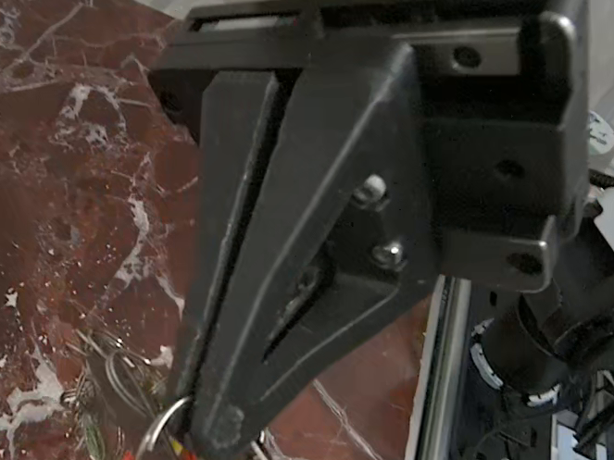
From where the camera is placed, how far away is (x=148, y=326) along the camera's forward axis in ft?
1.52

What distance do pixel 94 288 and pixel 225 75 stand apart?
1.172 ft

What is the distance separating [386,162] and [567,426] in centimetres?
46.8

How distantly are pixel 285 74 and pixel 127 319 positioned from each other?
1.166 feet

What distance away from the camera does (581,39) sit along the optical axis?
138 mm

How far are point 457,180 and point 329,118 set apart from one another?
0.04m

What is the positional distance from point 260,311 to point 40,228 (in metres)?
0.41

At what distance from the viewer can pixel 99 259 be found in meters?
0.48

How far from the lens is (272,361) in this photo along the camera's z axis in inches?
5.76

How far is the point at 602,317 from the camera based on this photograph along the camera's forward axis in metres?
0.43

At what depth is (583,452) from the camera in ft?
1.75

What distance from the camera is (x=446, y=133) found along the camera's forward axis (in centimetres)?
15.3

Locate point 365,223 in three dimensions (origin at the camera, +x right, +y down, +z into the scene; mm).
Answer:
(12, -1, 151)

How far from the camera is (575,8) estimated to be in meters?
0.14

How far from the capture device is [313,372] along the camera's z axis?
0.15 m

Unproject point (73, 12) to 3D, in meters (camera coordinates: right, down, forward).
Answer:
(-0.266, -0.230, 0.666)

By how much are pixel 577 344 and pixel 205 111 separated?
368 mm

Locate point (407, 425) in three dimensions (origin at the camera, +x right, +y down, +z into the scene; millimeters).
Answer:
(69, 138, 496)
